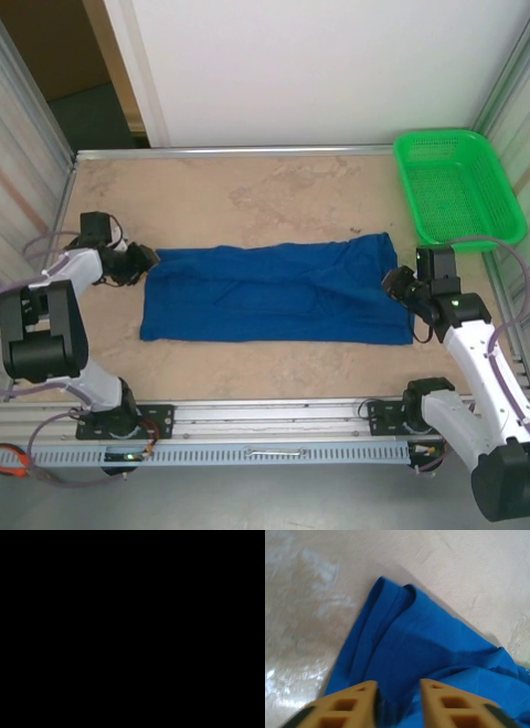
To grab the shirt @ (410, 642), do I steer left or right? Tell me briefly.
Right, that's it.

How far in the gripper's pointing direction does the shirt @ (410, 642) lie beyond the fingertips? Answer in a sentence.
That'd be 4.3 centimetres.

